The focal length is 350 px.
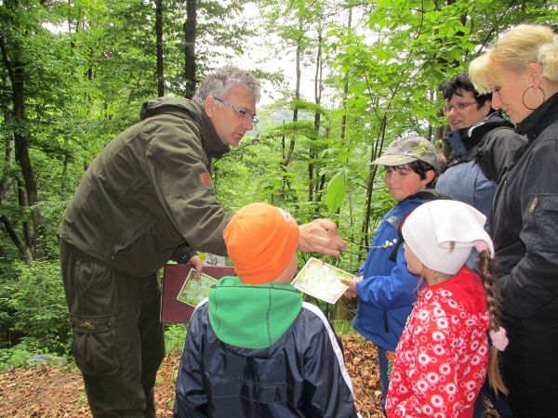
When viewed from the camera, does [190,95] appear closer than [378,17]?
No

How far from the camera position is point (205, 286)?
2635 millimetres

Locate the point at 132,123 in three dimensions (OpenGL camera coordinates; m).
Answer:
(-3.58, 2.10, -8.66)

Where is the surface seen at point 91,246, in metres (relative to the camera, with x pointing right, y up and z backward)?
(-1.14, -0.23, -2.15)

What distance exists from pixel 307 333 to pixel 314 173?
11.2m

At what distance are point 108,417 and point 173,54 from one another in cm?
958

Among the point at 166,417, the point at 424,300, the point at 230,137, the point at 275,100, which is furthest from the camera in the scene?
the point at 275,100

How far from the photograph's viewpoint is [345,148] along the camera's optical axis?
16.4ft

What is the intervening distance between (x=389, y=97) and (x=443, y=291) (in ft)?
11.9

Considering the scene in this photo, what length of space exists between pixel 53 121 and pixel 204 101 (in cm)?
1014

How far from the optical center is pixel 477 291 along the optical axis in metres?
1.63

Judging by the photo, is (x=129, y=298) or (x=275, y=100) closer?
(x=129, y=298)

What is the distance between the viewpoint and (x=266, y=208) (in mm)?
1447

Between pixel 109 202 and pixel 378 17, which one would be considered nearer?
pixel 109 202

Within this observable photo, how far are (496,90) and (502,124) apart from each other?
3.12 ft

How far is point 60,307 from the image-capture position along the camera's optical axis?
24.8ft

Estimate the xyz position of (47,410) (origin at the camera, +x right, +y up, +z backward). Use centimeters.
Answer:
(-259, -226, -397)

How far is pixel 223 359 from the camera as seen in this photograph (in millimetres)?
1465

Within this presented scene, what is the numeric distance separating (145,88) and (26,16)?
139 inches

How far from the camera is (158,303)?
2.70 m

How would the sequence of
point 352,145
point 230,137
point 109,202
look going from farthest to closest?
point 352,145 → point 230,137 → point 109,202

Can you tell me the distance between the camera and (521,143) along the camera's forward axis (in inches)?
90.0

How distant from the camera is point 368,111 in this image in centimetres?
471
